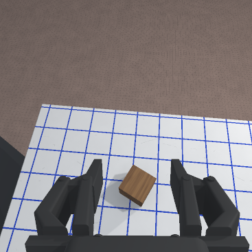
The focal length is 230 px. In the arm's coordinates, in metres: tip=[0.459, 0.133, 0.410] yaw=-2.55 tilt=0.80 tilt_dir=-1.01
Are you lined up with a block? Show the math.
Block: pixel (137, 185)
Going straight down, the gripper lands at: (131, 215)
Offset right in the image ≈ 0.010 m
Offset up in the image ≈ 0.049 m
Image right, in the arm's axes = (cos(yaw), sin(yaw)) = (cos(-2.55), sin(-2.55)) = (-0.830, -0.558)
Image up, in the arm's axes = (-sin(yaw), cos(yaw)) = (0.558, -0.830)
Move = offset right * image right + offset up * image up = 0.010 * (-0.830, -0.558) + 0.049 * (0.558, -0.830) = (0.019, -0.046) m
New position = tip + move = (0.459, 0.133) + (0.019, -0.046) = (0.478, 0.087) m
Distance to move = sqrt(0.019^2 + (-0.046)^2) = 0.050 m
Lined up (within 0.02 m)? 0.050 >= 0.02, so no
